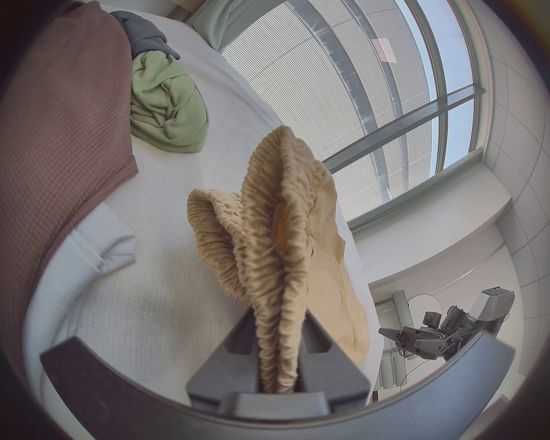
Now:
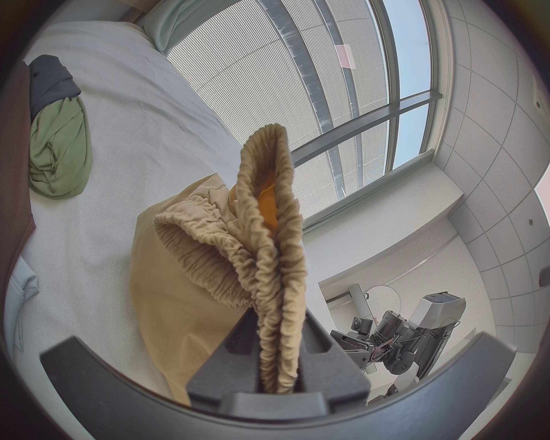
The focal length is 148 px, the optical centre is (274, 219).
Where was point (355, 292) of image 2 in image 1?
[399, 299]
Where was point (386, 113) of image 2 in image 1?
[434, 110]
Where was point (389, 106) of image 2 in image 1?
[437, 102]
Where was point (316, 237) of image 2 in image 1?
[364, 238]
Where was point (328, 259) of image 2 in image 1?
[376, 261]
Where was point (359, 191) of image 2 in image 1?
[407, 193]
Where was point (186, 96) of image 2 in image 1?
[251, 91]
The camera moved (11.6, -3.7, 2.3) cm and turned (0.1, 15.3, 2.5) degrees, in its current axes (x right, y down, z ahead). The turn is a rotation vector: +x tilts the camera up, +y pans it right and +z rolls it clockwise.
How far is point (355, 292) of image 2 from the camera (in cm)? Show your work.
Match in image 1: (399, 299)
Lens distortion: too large to triangulate
Depth by eye ≈ 186.3 cm
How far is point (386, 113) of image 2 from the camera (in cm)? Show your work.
Match in image 1: (434, 110)
Lens distortion: too large to triangulate
Depth by eye ≈ 110.0 cm
